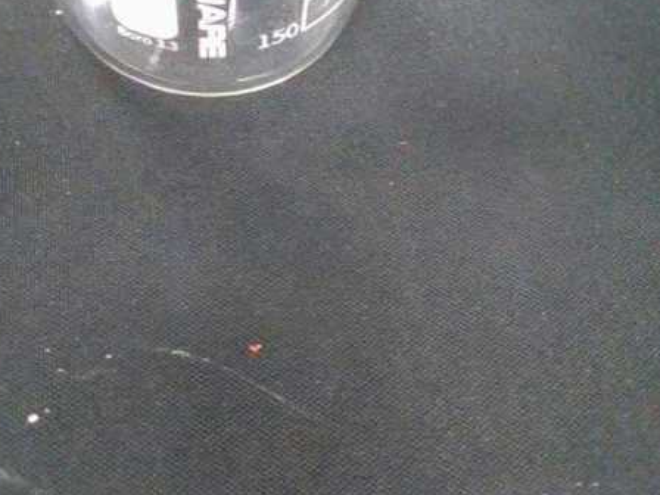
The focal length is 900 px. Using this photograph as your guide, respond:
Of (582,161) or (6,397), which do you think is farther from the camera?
(582,161)

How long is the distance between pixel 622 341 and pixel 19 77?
122 mm

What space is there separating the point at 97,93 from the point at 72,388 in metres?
0.06

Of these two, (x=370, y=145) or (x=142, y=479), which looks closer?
(x=142, y=479)

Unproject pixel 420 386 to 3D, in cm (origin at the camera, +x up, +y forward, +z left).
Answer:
(-2.4, 15.7, -1.6)

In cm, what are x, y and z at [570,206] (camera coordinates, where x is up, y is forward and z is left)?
(0.8, 17.4, -4.6)

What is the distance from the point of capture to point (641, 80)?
188 mm

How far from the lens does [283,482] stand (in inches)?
5.84

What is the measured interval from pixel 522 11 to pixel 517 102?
0.02 m

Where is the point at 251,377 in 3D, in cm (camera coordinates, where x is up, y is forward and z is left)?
(-2.2, 15.4, 1.4)

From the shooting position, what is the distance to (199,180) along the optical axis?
0.17m

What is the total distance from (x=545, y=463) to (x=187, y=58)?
0.09 meters

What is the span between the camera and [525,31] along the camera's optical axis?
0.19 meters

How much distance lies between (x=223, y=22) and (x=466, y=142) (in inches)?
2.13

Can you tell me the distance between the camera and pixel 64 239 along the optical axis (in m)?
0.16

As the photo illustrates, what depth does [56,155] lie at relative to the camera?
16.6 cm

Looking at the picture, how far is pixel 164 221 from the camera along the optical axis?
0.16 m

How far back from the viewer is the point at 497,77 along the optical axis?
18.4cm

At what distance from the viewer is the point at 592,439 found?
158mm

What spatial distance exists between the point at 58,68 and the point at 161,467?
79 millimetres

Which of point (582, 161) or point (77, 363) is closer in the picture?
point (77, 363)
